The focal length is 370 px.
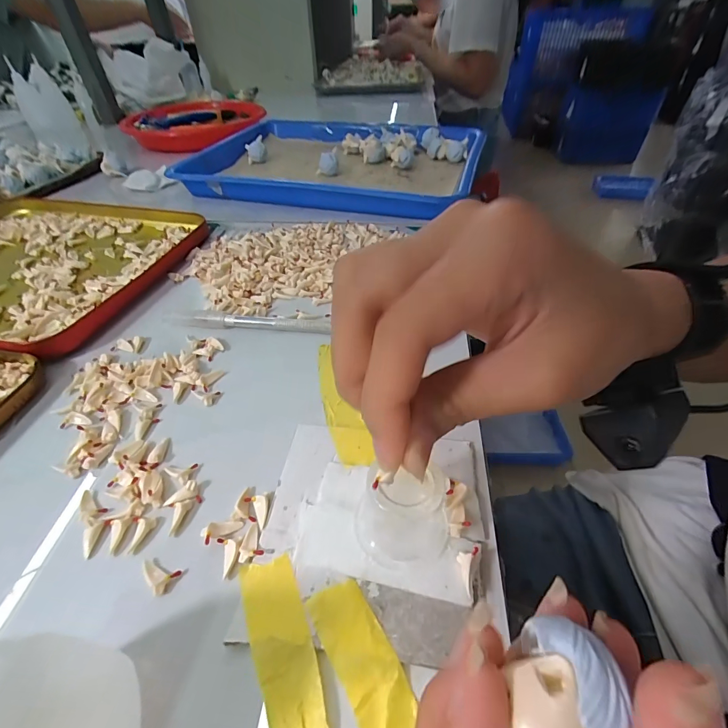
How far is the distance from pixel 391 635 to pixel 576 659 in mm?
76

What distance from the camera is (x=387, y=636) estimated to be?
0.13 metres

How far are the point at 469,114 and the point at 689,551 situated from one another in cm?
129.3

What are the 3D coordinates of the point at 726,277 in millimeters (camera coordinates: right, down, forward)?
(156, -37, 160)

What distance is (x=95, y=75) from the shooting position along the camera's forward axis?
64.6 cm

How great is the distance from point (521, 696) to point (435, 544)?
0.08m

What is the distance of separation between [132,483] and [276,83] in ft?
4.00

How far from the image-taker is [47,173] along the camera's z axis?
1.455 ft

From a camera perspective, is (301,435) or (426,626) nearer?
(426,626)

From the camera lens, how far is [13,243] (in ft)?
1.18

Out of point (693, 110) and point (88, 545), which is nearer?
point (88, 545)

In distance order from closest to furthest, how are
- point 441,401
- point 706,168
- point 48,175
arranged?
point 441,401
point 48,175
point 706,168

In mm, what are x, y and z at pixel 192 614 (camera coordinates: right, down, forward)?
(-64, 94, 140)

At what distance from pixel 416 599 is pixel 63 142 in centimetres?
97.2

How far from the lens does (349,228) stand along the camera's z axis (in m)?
0.35

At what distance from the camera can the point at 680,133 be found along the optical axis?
1.48 m

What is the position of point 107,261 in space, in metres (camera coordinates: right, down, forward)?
(-0.230, -0.092, 0.333)

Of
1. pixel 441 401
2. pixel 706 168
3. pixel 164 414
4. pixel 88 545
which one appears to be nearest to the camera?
pixel 441 401

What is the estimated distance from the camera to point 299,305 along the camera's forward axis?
27.4cm

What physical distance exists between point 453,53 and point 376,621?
1287 mm

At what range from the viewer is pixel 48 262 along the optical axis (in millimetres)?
322

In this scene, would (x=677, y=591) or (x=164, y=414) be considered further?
(x=677, y=591)

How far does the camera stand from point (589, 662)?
7.1 cm
